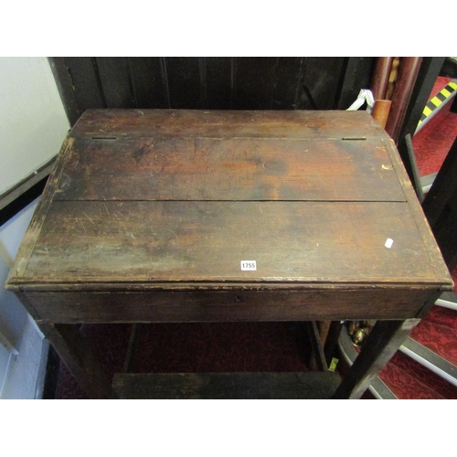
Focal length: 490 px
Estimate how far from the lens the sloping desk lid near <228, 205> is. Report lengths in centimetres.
107.6 centimetres
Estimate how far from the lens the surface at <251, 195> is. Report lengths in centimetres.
109.6 centimetres
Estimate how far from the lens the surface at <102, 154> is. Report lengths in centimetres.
116.8 centimetres
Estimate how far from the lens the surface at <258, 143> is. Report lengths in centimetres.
122.1 centimetres
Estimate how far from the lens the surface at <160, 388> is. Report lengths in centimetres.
143.3 centimetres
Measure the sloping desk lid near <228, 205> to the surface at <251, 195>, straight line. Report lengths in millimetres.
61 millimetres
